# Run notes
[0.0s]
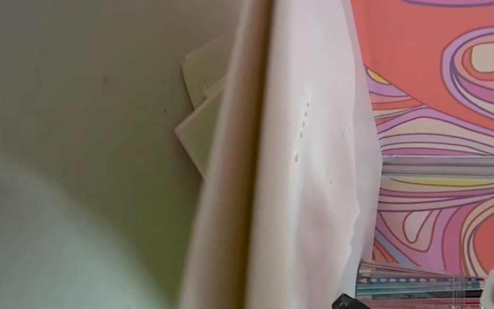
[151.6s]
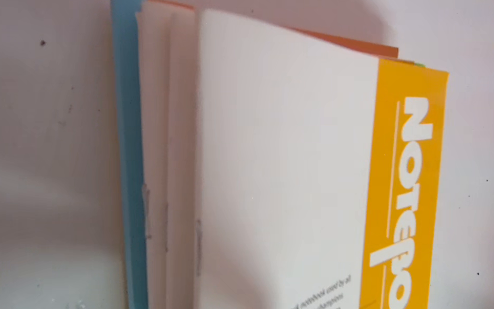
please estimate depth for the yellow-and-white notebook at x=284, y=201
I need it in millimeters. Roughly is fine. Approximately 104 millimetres
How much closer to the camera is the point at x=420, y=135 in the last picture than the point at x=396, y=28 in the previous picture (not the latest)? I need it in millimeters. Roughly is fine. 401 millimetres
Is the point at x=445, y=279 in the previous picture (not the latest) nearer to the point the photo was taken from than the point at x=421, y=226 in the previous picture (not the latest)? Yes
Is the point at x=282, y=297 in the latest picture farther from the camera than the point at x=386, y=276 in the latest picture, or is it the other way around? The point at x=386, y=276 in the latest picture
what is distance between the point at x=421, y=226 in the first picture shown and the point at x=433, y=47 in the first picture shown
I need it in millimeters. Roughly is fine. Approximately 347 millimetres
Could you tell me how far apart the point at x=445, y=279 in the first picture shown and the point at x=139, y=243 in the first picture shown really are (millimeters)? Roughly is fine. Approximately 515 millimetres
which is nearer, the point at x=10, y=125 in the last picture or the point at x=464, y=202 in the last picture The point at x=10, y=125 in the last picture
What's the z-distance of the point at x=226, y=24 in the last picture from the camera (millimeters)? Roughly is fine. Approximately 84 millimetres
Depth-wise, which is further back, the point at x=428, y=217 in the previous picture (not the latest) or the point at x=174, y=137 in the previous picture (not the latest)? The point at x=428, y=217 in the previous picture (not the latest)
